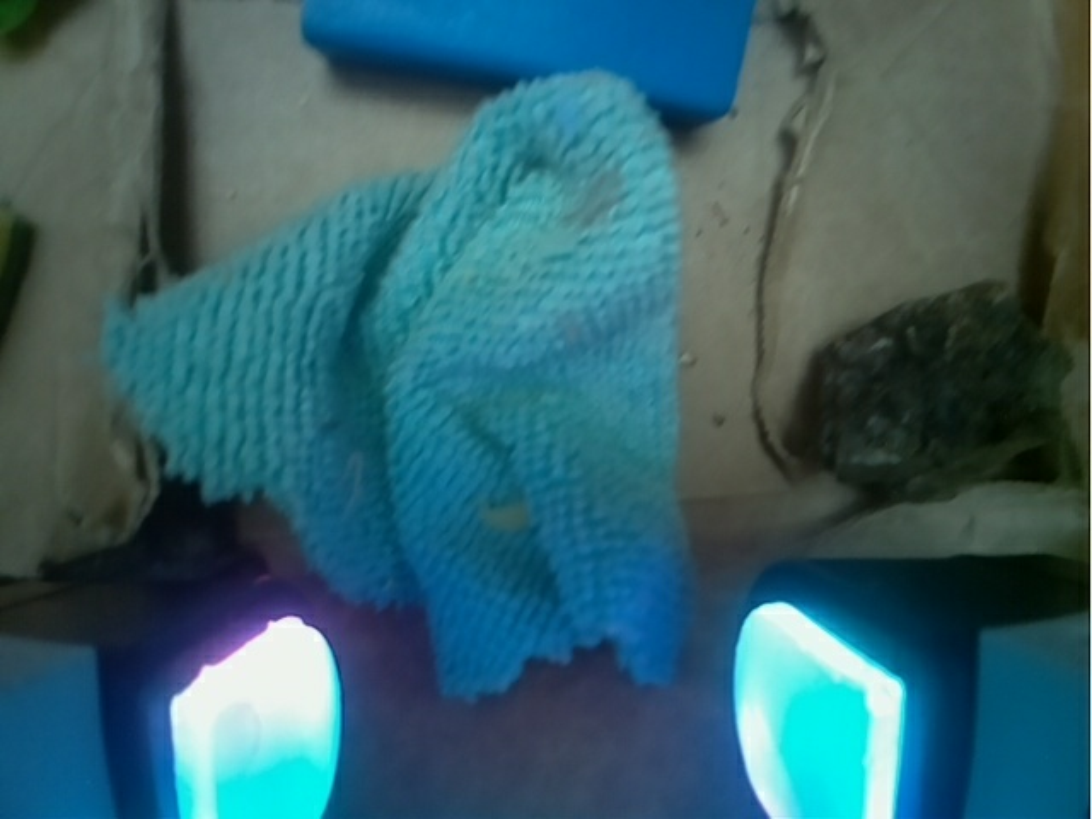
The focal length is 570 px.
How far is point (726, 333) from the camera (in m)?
0.10
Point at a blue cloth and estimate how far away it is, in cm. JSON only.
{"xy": [430, 367], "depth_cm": 8.2}
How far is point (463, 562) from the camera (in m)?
0.08
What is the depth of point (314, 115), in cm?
8.7
